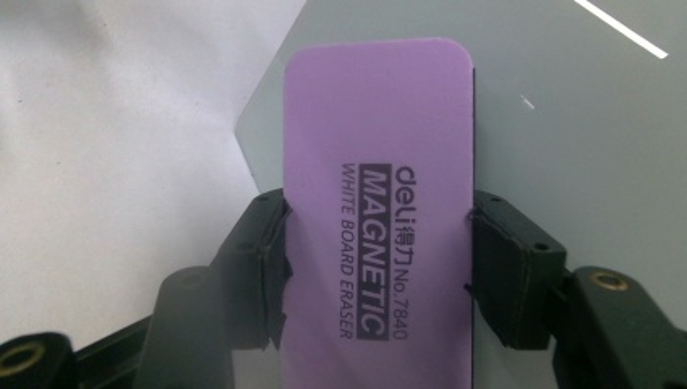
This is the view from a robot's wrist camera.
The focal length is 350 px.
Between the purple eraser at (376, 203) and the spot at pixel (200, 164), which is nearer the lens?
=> The purple eraser at (376, 203) is closer to the camera.
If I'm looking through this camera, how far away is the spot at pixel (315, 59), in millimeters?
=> 87 mm, roughly.
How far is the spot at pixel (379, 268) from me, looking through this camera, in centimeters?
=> I'd estimate 7.8 cm.
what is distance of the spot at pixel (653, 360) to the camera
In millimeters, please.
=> 47 mm, roughly.
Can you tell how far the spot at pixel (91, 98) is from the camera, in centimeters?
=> Depth: 19.5 cm.
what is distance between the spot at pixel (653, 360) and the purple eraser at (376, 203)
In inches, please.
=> The distance is about 2.0 in.
